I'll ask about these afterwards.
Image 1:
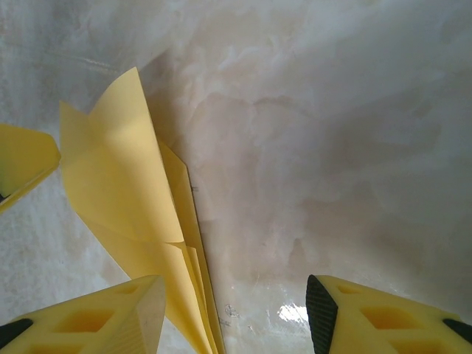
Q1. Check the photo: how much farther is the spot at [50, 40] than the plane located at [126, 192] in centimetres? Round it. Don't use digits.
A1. eleven centimetres

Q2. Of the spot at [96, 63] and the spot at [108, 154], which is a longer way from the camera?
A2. the spot at [96, 63]

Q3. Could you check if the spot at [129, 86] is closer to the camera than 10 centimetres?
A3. no

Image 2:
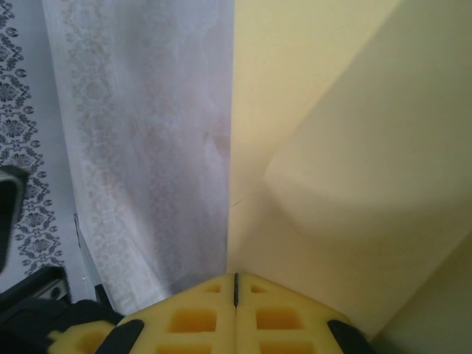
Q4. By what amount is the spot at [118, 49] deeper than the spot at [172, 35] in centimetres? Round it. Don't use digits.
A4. six centimetres

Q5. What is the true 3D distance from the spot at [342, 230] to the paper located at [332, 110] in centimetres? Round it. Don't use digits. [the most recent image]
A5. three centimetres

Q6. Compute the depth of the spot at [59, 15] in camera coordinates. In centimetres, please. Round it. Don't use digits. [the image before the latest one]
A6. twenty-seven centimetres

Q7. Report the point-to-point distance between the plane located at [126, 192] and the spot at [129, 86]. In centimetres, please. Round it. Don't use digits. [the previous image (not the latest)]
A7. six centimetres

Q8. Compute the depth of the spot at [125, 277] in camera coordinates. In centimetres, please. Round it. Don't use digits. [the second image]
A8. twenty-eight centimetres

